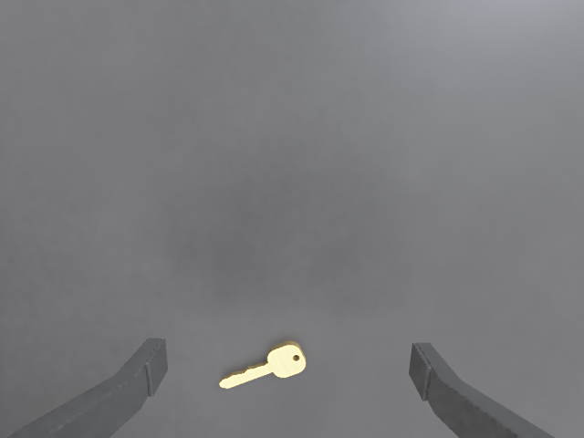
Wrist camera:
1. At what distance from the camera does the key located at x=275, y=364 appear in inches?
About 6.5 inches.
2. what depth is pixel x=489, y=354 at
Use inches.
About 6.8 inches.
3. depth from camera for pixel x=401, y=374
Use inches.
About 6.8 inches.
